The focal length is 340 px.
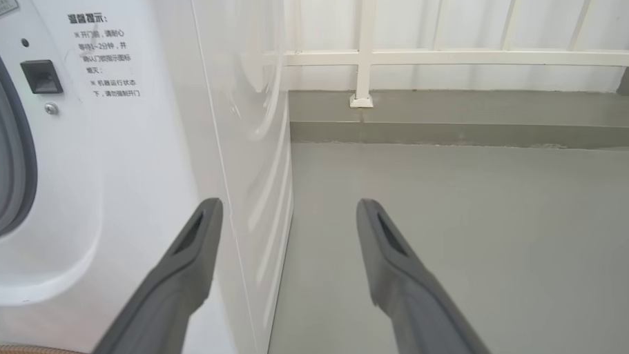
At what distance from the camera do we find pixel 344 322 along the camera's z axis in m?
0.59

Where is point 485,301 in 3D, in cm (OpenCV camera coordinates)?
(30.6, 22.4, 63.3)

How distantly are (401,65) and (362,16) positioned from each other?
271 millimetres

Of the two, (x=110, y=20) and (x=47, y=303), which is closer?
(x=110, y=20)

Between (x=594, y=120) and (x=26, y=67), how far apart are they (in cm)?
134.4

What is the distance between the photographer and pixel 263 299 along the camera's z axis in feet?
1.54

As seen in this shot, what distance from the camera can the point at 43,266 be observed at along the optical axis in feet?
1.04

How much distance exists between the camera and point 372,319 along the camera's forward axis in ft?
1.95

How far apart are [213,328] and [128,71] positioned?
0.825ft

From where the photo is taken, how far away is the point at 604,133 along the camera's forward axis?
1046 mm

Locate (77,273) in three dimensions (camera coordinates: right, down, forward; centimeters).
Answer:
(-22.3, 9.1, 29.2)

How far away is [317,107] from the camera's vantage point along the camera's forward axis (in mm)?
1197

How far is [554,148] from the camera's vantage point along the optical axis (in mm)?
1081

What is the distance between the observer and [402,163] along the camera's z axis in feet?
3.37

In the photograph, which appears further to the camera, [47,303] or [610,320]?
[610,320]

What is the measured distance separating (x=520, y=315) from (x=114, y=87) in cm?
69.7

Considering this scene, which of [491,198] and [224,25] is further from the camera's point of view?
[491,198]

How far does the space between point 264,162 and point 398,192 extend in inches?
21.16

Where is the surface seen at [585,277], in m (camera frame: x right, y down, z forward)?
(0.517, 0.192, 0.681)

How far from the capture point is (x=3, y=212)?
273mm

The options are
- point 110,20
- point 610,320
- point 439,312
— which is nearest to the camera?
point 439,312

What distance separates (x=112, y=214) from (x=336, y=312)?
463 millimetres

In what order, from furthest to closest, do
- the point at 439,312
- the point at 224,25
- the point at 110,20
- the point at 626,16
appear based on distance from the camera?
the point at 626,16
the point at 224,25
the point at 110,20
the point at 439,312
